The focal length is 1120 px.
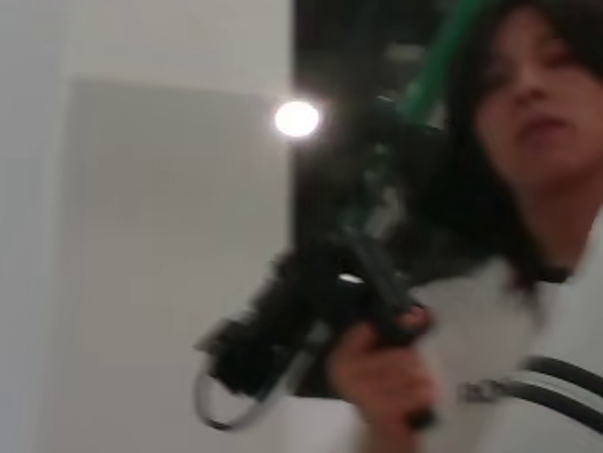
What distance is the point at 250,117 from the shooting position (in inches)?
81.92

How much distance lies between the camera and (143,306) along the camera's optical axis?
1811mm

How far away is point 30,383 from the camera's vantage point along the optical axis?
81.8 cm

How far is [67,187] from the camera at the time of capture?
189.0 cm

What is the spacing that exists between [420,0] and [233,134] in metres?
3.697

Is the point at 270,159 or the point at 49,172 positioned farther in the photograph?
the point at 270,159

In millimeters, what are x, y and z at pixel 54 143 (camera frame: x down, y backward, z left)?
(-69, -916, 203)

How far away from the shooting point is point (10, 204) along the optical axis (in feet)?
2.881

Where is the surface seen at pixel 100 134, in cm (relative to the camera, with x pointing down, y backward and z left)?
(-16.4, -196.5, 35.3)

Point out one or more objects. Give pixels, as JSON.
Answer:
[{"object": "person", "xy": [515, 171]}]

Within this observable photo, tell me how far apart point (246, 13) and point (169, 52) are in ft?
0.652

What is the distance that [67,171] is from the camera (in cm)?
190.9

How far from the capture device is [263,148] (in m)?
2.054

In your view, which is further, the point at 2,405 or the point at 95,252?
the point at 95,252

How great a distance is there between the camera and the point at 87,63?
6.693ft

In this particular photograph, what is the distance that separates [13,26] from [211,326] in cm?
93.7

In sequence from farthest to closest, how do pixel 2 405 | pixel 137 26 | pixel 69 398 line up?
pixel 137 26, pixel 69 398, pixel 2 405

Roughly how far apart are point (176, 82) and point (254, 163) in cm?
21.7
